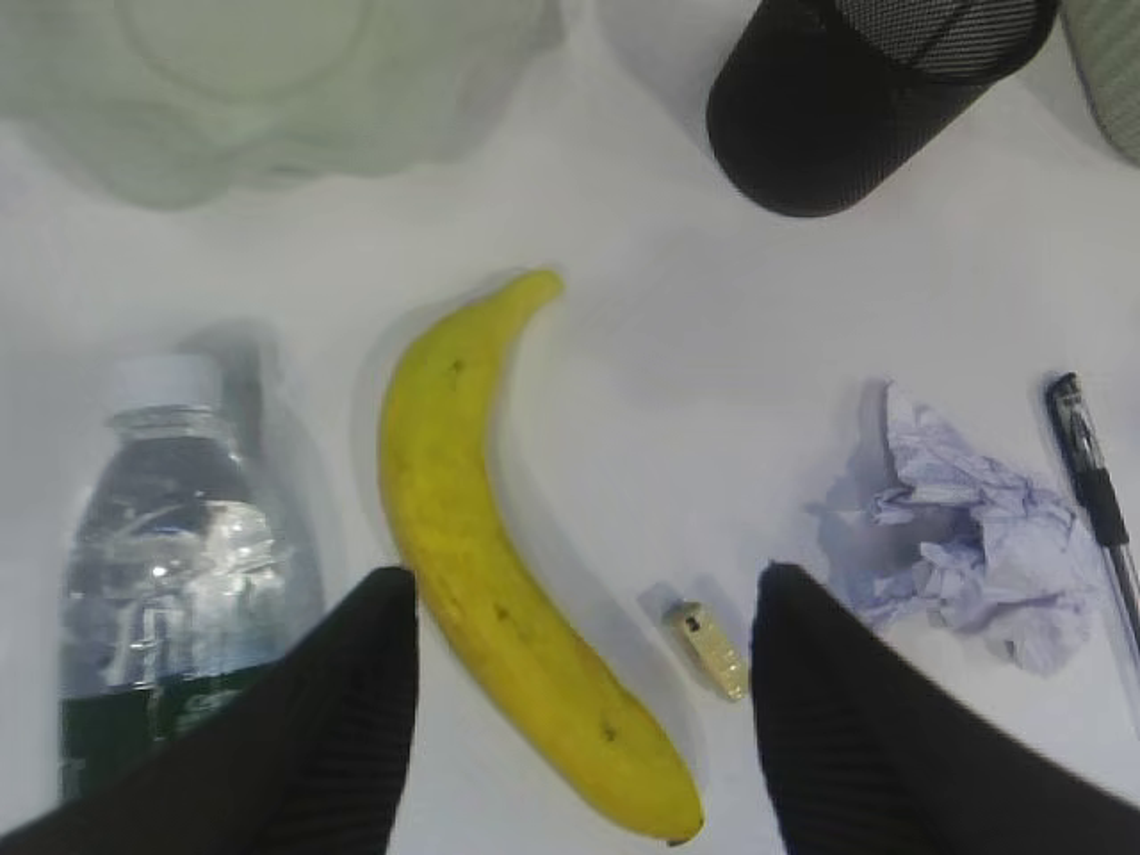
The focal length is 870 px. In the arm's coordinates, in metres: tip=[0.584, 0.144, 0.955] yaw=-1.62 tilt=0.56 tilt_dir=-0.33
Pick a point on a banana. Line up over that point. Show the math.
Banana: at (504, 627)
Spot straight below the gripper: (493, 584)
Error right in the picture ~ 0.004 m
Error up in the picture ~ -0.012 m
Picture right, in the arm's axes = (cos(yaw), sin(yaw)) = (cos(-1.62), sin(-1.62)) = (-0.049, -0.999)
Picture up, in the arm's axes = (-sin(yaw), cos(yaw)) = (0.999, -0.049)
Move = error right * picture right + error up * picture up = 0.004 * (-0.049, -0.999) + (-0.012) * (0.999, -0.049) = (-0.012, -0.003) m
Target = tip + move = (0.584, 0.144) + (-0.012, -0.003) = (0.572, 0.141) m
Length of the move = sqrt((-0.012)**2 + (-0.003)**2) = 0.012 m
Lined up already (within 0.02 m)? 0.012 < 0.02, so yes
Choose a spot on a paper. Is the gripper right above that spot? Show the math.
Paper: at (1010, 578)
Spot straight below the gripper: (493, 584)
Error right in the picture ~ 0.168 m
Error up in the picture ~ 0.004 m
Picture right, in the arm's axes = (cos(yaw), sin(yaw)) = (cos(-1.62), sin(-1.62)) = (-0.049, -0.999)
Picture up, in the arm's axes = (-sin(yaw), cos(yaw)) = (0.999, -0.049)
Move = error right * picture right + error up * picture up = 0.168 * (-0.049, -0.999) + 0.004 * (0.999, -0.049) = (-0.004, -0.168) m
Target = tip + move = (0.584, 0.144) + (-0.004, -0.168) = (0.580, -0.024) m
Length of the move = sqrt((-0.004)**2 + (-0.168)**2) = 0.168 m
Lined up (within 0.02 m)? 0.168 >= 0.02, so no
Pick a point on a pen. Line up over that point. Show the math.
Pen: at (1066, 405)
Spot straight below the gripper: (493, 584)
Error right in the picture ~ 0.223 m
Error up in the picture ~ 0.069 m
Picture right, in the arm's axes = (cos(yaw), sin(yaw)) = (cos(-1.62), sin(-1.62)) = (-0.049, -0.999)
Picture up, in the arm's axes = (-sin(yaw), cos(yaw)) = (0.999, -0.049)
Move = error right * picture right + error up * picture up = 0.223 * (-0.049, -0.999) + 0.069 * (0.999, -0.049) = (0.058, -0.226) m
Target = tip + move = (0.584, 0.144) + (0.058, -0.226) = (0.642, -0.082) m
Length of the move = sqrt(0.058**2 + (-0.226)**2) = 0.233 m
Lined up already (within 0.02 m)? 0.233 >= 0.02, so no
